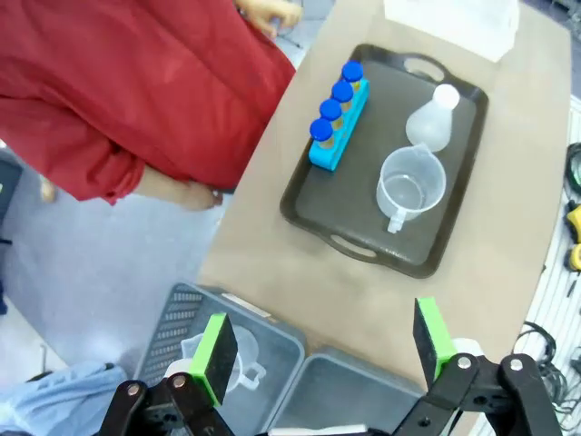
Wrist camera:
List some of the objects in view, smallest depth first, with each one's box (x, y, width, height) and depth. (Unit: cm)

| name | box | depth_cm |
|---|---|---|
| white plastic container | [178, 325, 88, 68] | 47.9 |
| white plastic container | [406, 84, 54, 69] | 48.6 |
| gray plastic basket | [271, 348, 153, 85] | 52.0 |
| blue tube rack | [309, 78, 60, 94] | 53.2 |
| gray plastic basket | [135, 283, 170, 152] | 53.9 |
| clear plastic measuring cup | [377, 144, 69, 89] | 55.6 |
| dark gray tray | [281, 45, 207, 233] | 57.0 |
| yellow black tool | [564, 201, 17, 71] | 57.2 |
| white plastic container | [384, 0, 135, 63] | 57.6 |
| light blue cloth | [0, 362, 127, 74] | 101.7 |
| black cable | [278, 0, 58, 49] | 166.3 |

